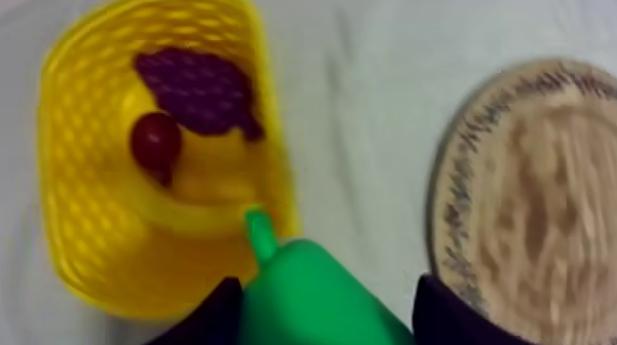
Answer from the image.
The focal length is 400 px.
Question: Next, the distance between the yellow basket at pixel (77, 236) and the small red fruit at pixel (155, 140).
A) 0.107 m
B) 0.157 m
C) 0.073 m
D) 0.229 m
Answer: A

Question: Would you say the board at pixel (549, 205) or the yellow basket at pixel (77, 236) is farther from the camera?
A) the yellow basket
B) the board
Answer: B

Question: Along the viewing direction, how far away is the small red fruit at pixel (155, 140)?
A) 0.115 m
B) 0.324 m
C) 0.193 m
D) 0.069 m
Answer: B

